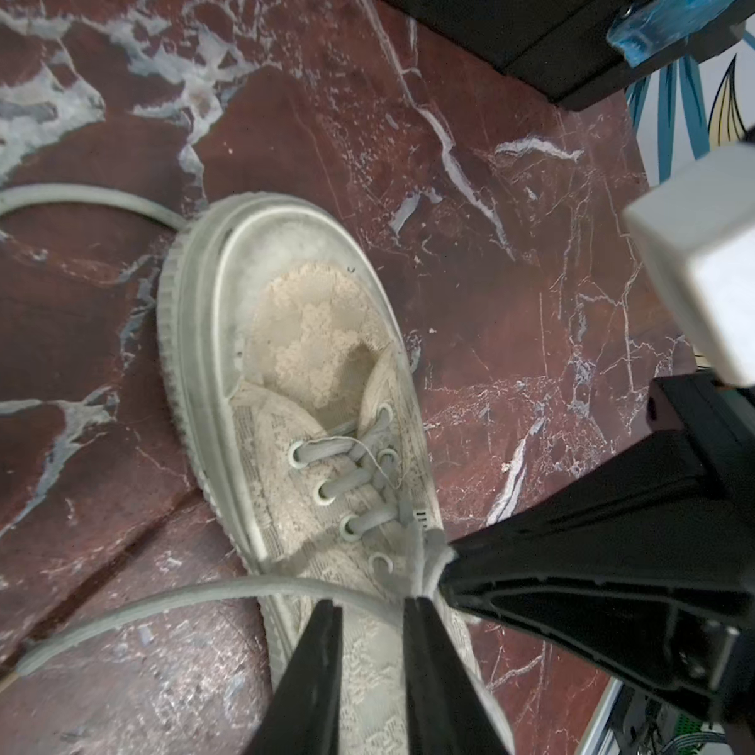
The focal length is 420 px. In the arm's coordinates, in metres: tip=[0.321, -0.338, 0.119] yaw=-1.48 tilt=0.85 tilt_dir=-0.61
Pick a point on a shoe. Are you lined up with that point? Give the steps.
Shoe: at (287, 373)
Where the gripper would land if lowered vertically: (271, 560)
Offset right in the picture ~ 0.010 m
Offset up in the picture ~ 0.060 m
Picture right, in the arm's axes = (cos(yaw), sin(yaw)) = (cos(-1.48), sin(-1.48)) = (0.091, -0.996)
Picture up, in the arm's axes = (-sin(yaw), cos(yaw)) = (0.996, 0.091)
Move = offset right * picture right + offset up * picture up = 0.010 * (0.091, -0.996) + 0.060 * (0.996, 0.091) = (0.061, -0.005) m
New position = tip + move = (0.321, -0.338) + (0.061, -0.005) = (0.382, -0.343) m
Length of the move = sqrt(0.061**2 + (-0.005)**2) = 0.061 m
Lined up (within 0.02 m)? 0.061 >= 0.02, so no
